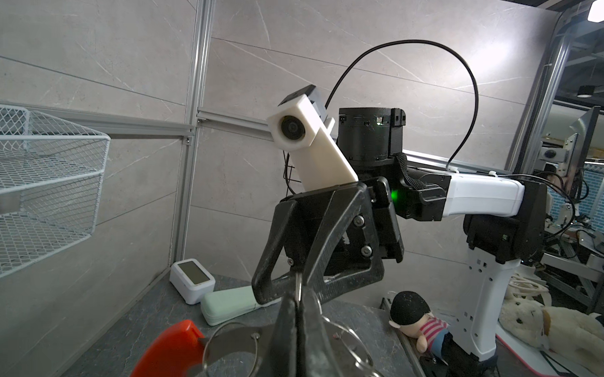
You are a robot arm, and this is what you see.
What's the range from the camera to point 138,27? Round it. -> 43 centimeters
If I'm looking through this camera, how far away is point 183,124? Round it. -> 64 centimeters
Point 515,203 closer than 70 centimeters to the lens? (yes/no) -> Yes
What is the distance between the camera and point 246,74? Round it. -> 68 centimeters
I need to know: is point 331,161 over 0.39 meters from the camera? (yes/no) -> No
